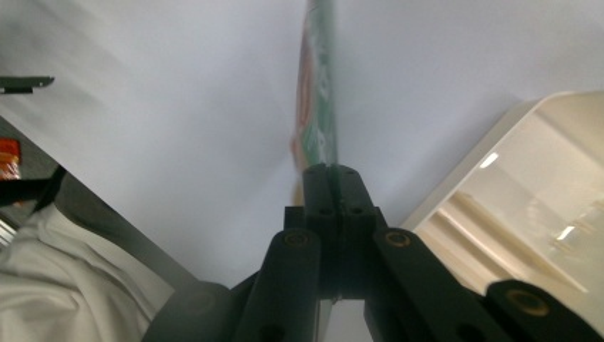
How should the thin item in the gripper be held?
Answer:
Gently, without crushing it.
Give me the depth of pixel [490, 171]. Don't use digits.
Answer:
Twenty-nine centimetres.
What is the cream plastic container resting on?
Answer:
The white surface.
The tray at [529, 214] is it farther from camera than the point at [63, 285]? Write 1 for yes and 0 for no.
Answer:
0
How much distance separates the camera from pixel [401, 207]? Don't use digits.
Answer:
Thirty-one centimetres.
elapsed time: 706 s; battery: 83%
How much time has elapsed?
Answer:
The elapsed time is 706 s.
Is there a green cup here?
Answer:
No, there isn't.
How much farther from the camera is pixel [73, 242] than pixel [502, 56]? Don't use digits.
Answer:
Eighteen centimetres.
